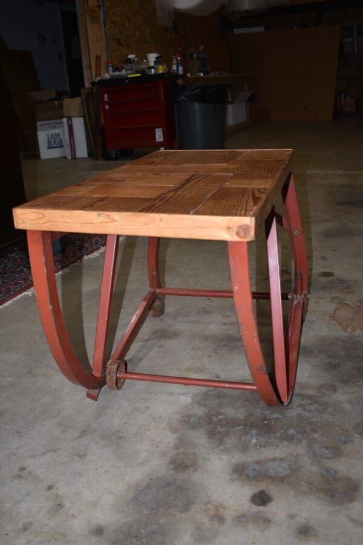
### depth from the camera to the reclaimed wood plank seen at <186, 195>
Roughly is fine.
202 cm

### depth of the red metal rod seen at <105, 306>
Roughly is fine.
221 cm

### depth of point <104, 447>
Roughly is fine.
212 cm

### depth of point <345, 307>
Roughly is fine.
259 cm

